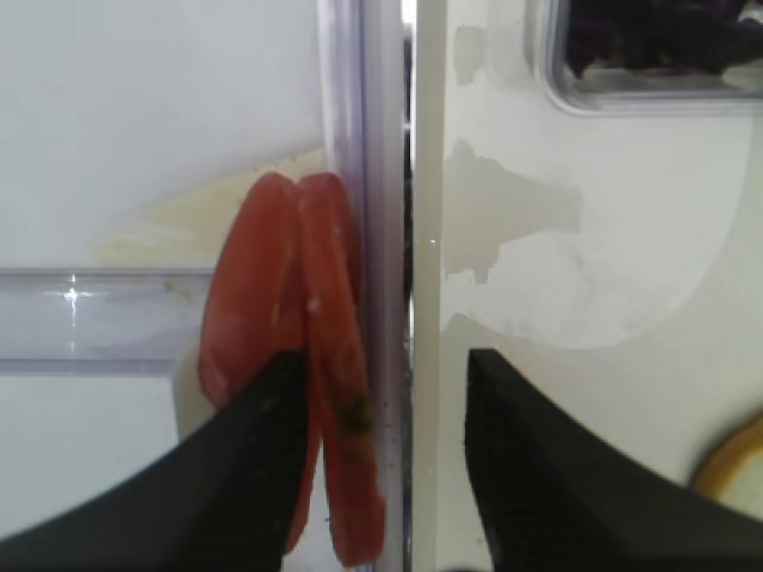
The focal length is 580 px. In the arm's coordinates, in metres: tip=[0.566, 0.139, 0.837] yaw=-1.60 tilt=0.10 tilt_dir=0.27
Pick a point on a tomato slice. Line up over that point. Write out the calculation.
Tomato slice: pixel (329, 261)
Where the gripper would land: (390, 300)
Offset right in the picture ≈ -0.011 m
Offset up in the picture ≈ 0.028 m
Picture right, in the arm's axes = (cos(yaw), sin(yaw)) = (cos(-1.60), sin(-1.60)) = (-0.029, -1.000)
Picture up, in the arm's axes = (-sin(yaw), cos(yaw)) = (1.000, -0.029)
Move = offset right * picture right + offset up * picture up = -0.011 * (-0.029, -1.000) + 0.028 * (1.000, -0.029) = (0.028, 0.010) m
Target = tip + move = (0.566, 0.139) + (0.028, 0.010) = (0.594, 0.149) m
Distance to move = sqrt(0.028^2 + 0.010^2) = 0.030 m
Lined up before the move (within 0.02 m)? 0.030 >= 0.02, so no
